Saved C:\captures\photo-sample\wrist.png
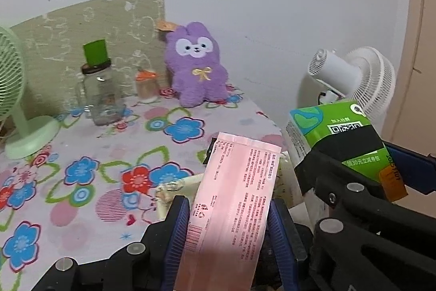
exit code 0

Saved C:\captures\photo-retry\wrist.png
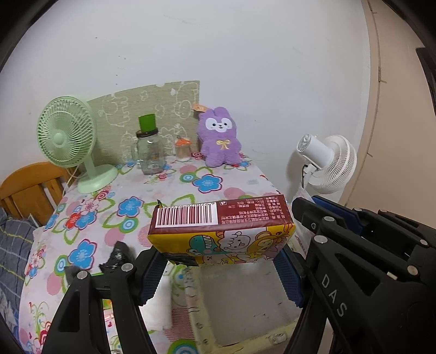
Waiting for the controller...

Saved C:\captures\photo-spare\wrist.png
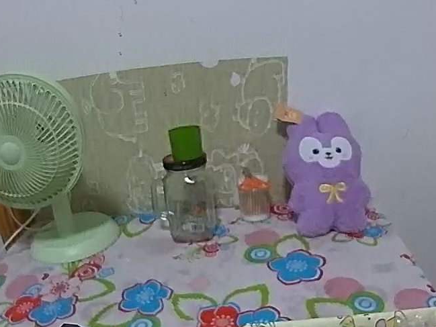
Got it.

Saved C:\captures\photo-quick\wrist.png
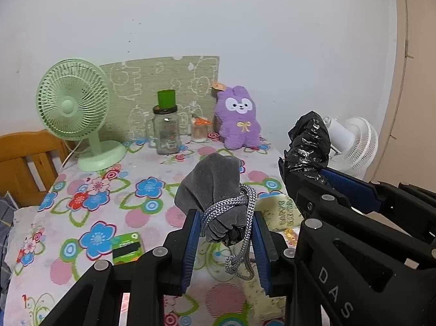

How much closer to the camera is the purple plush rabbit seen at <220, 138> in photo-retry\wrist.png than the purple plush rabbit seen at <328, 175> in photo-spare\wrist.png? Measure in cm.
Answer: 14.9cm
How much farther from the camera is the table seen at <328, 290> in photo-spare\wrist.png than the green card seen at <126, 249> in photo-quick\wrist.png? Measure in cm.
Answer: 26.9cm
